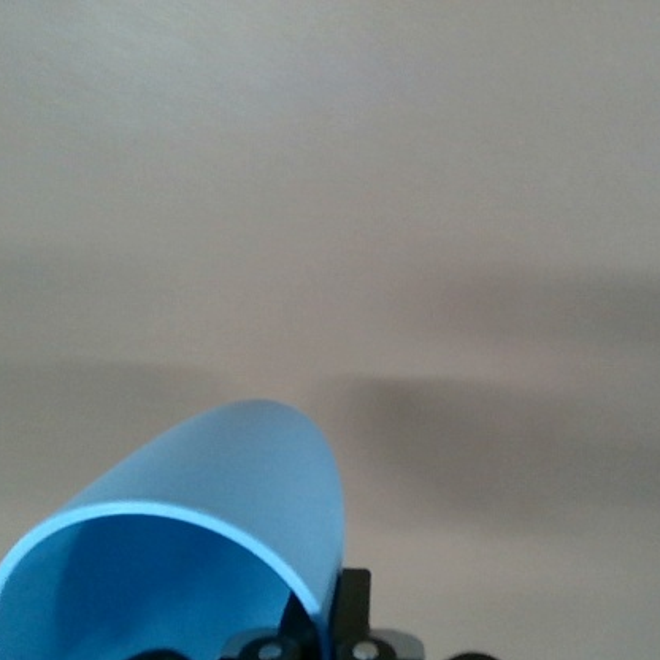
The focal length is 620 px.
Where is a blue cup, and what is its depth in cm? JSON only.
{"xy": [184, 551], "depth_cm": 19.6}
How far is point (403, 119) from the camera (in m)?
0.275
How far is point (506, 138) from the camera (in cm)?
27.4
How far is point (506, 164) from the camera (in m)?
0.278
